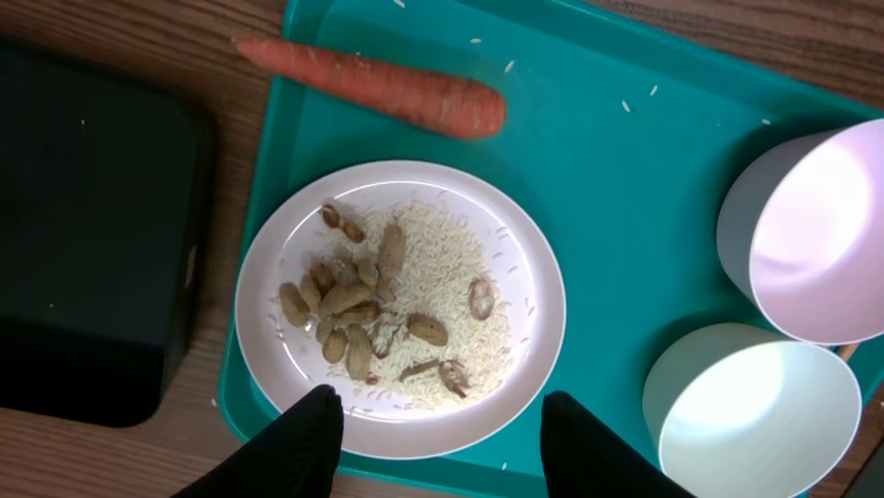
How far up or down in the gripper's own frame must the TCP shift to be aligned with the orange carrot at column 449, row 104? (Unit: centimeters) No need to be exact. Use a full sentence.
For the arm to point straight at the orange carrot at column 449, row 104, its up/down shift in the gripper's own frame is 4 centimeters up.

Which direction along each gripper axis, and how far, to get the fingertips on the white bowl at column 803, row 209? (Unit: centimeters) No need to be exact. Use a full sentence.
In the end effector's own frame, reaching the white bowl at column 803, row 209 takes a move of 22 centimeters to the right, 2 centimeters down and 18 centimeters forward.

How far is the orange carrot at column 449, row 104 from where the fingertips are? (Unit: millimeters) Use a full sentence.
Measured from the fingertips, the orange carrot at column 449, row 104 is 156 millimeters away.

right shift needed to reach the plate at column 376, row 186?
no

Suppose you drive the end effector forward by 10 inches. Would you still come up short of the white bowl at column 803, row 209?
no

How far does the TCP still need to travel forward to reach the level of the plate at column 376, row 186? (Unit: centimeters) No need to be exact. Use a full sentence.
Counting only the direction the gripper points, the plate at column 376, row 186 is ahead of the jaw tips by 16 centimeters.

